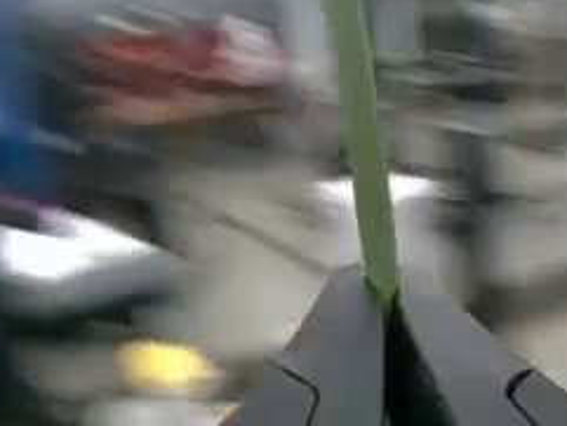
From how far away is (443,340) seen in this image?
3.16 inches

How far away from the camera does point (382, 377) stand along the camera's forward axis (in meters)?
0.08

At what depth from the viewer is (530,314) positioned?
3.46 m

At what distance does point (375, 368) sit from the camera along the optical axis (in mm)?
75

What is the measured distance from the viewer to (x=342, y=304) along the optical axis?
9.0 cm

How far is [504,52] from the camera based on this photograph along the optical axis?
14.177 feet

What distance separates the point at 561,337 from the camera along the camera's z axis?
3181mm
